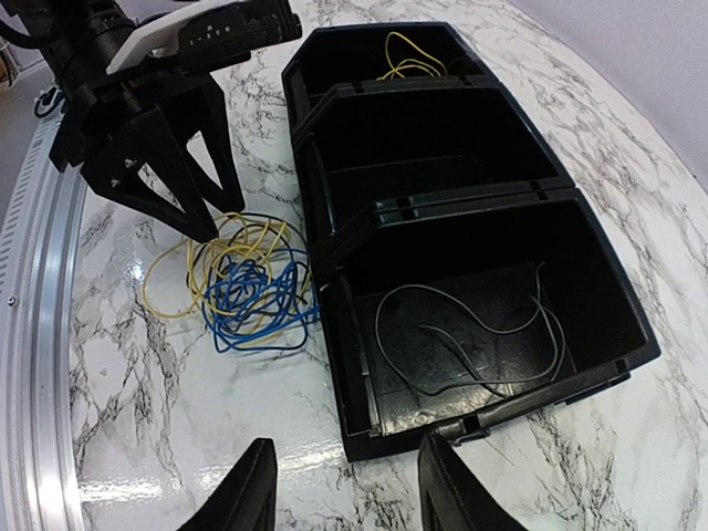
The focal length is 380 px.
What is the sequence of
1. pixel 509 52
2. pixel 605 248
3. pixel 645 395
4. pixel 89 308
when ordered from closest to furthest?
pixel 605 248 < pixel 645 395 < pixel 89 308 < pixel 509 52

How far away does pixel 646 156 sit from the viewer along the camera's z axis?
35.3cm

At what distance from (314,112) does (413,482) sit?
0.269 meters

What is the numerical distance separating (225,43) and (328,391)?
20.1cm

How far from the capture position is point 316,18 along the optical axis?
50.5 cm

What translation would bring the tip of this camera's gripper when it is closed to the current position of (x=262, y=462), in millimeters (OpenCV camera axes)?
(-21, -4, -12)

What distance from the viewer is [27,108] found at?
1.455ft

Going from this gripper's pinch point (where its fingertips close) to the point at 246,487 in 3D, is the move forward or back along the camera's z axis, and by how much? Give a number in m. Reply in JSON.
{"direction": "back", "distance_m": 0.025}

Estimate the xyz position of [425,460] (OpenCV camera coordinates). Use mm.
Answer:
(22, 53, 91)

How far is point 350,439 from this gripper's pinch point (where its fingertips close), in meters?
0.100

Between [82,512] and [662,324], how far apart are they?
47.5 centimetres

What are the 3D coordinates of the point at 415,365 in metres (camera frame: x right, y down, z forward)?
(0.046, 0.066, 0.237)

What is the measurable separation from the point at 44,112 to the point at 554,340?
0.694 m

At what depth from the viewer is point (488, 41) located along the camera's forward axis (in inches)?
18.57

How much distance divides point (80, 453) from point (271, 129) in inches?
13.03

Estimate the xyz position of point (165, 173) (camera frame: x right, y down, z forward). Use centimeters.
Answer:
(-9.0, -4.5, 17.4)

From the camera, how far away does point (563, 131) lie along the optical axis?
1.200ft

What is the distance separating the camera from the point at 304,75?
362mm

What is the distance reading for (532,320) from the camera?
9.79 inches

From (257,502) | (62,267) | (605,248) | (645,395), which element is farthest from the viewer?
(62,267)

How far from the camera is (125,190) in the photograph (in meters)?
0.190

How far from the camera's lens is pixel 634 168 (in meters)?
0.339

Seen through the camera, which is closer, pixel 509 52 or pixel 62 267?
pixel 62 267

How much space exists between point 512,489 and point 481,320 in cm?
11.8

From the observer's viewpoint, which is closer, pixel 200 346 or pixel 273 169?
pixel 200 346

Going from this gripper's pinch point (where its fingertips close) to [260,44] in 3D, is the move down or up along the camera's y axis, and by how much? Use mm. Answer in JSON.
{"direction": "up", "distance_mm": 138}

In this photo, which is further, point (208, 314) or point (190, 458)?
point (208, 314)
